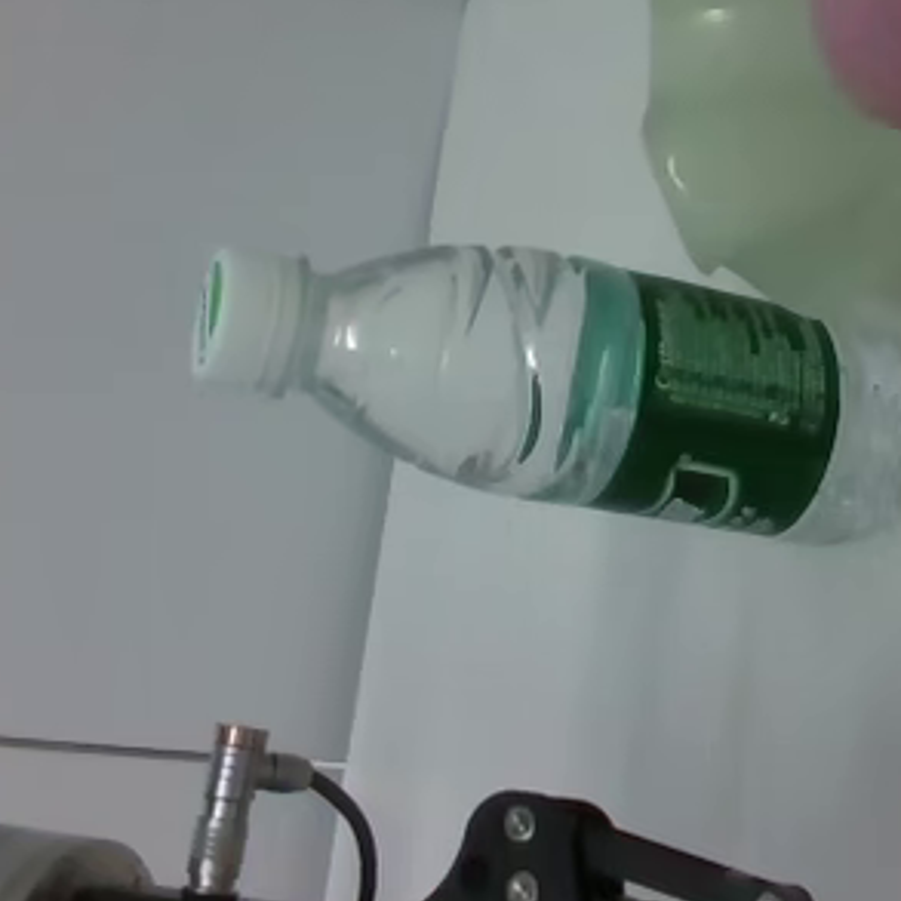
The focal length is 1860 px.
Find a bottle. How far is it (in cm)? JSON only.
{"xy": [588, 392], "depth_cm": 42.8}
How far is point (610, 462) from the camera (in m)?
0.43
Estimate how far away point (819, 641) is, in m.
0.49
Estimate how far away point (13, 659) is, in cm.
80.8
